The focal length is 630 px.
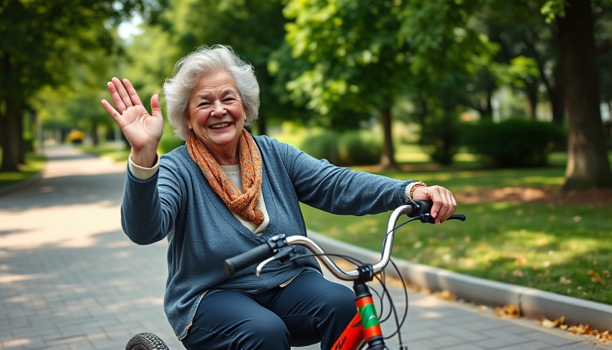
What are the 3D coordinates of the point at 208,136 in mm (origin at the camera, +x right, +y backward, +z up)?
(-409, -2631, 162)

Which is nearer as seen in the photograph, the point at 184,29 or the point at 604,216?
the point at 604,216

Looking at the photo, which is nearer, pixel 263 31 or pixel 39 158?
pixel 263 31

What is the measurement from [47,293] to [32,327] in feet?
4.00

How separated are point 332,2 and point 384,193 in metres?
11.7

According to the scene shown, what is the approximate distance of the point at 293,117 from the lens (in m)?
25.0

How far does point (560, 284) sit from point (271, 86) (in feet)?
63.4

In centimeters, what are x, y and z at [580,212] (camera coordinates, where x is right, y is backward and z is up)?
(361, -821, -50)

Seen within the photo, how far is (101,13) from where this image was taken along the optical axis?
19500 millimetres

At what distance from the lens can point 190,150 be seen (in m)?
2.65

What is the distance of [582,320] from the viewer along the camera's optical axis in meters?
4.25

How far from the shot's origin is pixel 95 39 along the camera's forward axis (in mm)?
22438

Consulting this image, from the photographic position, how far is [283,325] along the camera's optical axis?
2.33m

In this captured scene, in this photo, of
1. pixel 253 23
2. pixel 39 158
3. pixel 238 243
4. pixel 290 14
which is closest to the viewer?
pixel 238 243

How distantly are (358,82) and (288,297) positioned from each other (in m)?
13.6

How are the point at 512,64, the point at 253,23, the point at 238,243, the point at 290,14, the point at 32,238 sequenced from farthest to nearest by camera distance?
the point at 253,23 > the point at 512,64 > the point at 290,14 > the point at 32,238 > the point at 238,243

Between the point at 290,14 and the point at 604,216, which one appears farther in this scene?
the point at 290,14

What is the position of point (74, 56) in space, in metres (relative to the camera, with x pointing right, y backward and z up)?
(-9.75, -26.31, 4.98)

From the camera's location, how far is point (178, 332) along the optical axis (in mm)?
2533

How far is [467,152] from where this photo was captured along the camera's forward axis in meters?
20.1

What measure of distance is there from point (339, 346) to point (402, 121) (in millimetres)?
42034

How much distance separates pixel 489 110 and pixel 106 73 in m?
20.8

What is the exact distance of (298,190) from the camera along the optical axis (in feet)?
9.46
